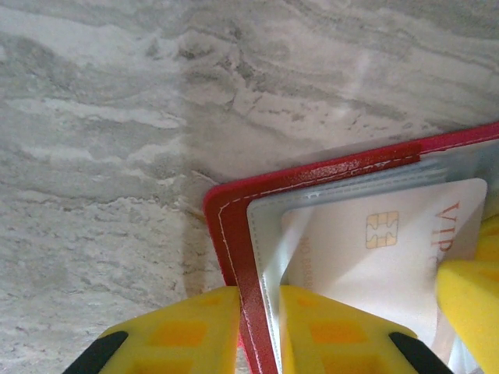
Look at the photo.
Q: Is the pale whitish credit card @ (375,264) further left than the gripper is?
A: nope
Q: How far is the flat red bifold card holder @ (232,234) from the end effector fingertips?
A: roughly 27 mm
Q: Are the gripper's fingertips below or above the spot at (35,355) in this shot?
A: above
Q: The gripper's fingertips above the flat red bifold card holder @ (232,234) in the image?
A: nope
